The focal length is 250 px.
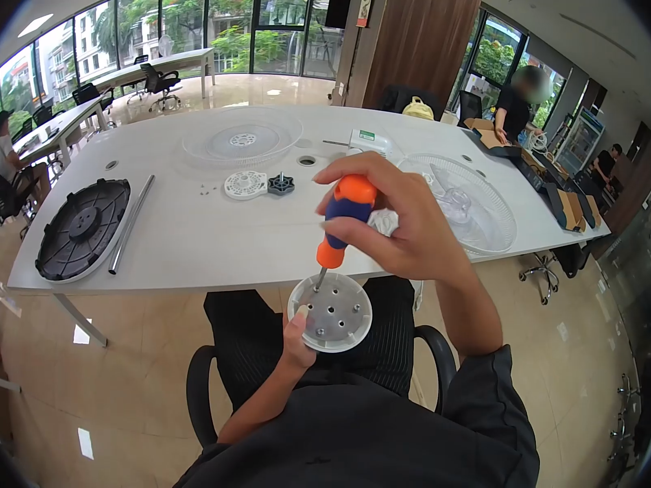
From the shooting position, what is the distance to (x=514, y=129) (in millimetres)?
1395

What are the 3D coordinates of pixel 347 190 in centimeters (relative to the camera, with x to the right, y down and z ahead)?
(1.4, -3.6, 16.4)

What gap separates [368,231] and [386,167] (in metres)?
0.04

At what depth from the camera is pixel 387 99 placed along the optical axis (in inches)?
53.94

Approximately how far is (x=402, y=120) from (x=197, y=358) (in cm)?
145.6

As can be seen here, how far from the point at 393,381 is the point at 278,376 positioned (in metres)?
0.31

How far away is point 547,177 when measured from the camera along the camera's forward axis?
4.184 ft

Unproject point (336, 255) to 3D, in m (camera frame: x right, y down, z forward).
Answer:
(0.010, 0.011, 0.236)

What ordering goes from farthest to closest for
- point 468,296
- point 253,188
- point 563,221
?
1. point 563,221
2. point 253,188
3. point 468,296

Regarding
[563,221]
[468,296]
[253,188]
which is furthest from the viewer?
[563,221]

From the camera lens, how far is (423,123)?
49.89 inches

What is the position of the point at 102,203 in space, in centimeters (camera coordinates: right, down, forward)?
(-71.9, -13.1, 55.5)

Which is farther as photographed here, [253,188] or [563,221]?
[563,221]

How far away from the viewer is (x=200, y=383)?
428 millimetres

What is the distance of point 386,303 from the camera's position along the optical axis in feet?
2.06

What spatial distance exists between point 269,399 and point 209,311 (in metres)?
0.38

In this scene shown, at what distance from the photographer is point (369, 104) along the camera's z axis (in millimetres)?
2054

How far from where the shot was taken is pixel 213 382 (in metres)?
0.45

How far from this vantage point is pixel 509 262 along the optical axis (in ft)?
6.08

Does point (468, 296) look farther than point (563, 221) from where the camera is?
No

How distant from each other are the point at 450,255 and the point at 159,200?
0.72m

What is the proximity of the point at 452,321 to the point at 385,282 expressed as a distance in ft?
1.29
